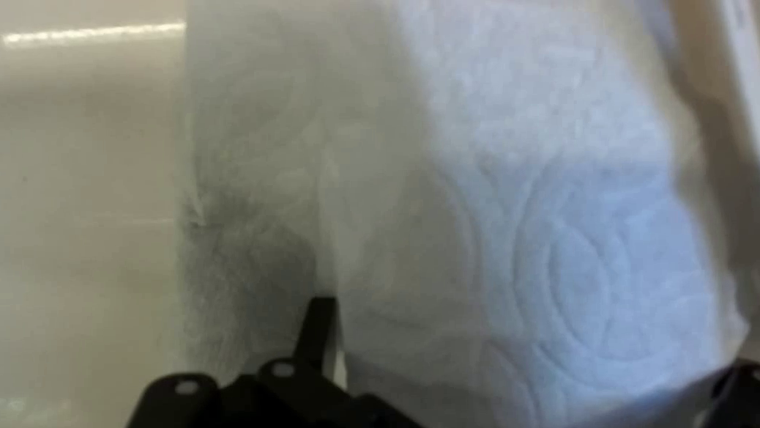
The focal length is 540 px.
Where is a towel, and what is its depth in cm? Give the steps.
Position in the image: (564, 242)
Endpoints: (181, 226), (720, 226)
Size in the image = 720 - 181 = 539 px
Real size ~ 13.9 cm
Depth = focal length * real size / size in the image = 540 * 13.9 / 539 = 13.9 cm
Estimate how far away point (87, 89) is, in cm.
13.6
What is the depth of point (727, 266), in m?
0.128
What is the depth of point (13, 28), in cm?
12.9
